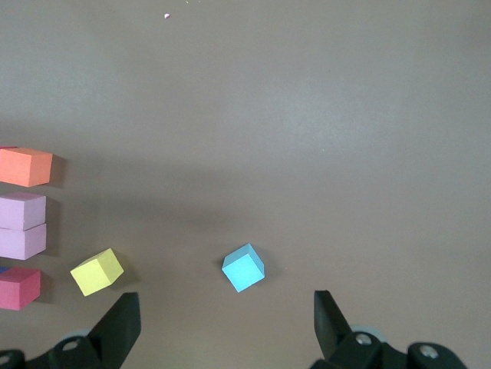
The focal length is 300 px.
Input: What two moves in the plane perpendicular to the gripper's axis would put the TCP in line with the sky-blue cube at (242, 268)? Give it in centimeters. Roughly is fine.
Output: right by 1 centimeter, down by 15 centimeters
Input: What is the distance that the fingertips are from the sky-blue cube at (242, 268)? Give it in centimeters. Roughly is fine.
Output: ~42 centimeters
